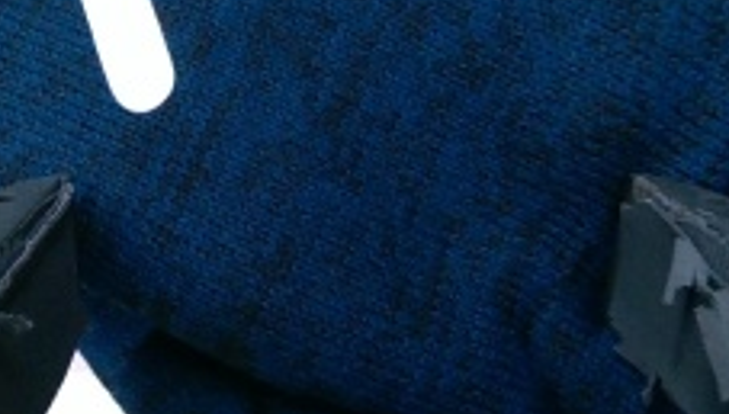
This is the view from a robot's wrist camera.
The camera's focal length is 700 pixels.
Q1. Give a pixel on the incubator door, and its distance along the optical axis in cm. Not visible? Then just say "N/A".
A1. N/A

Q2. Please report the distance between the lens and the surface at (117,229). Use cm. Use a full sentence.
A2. From where the picture was taken, the surface at (117,229) is about 10.1cm away.

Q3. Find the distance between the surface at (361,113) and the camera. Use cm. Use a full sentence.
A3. The z-distance from the camera to the surface at (361,113) is 11.1cm.

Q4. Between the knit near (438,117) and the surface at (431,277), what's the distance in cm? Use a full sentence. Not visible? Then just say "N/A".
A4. In the real scene, the knit near (438,117) and the surface at (431,277) are separated by 2.5cm, point to point.

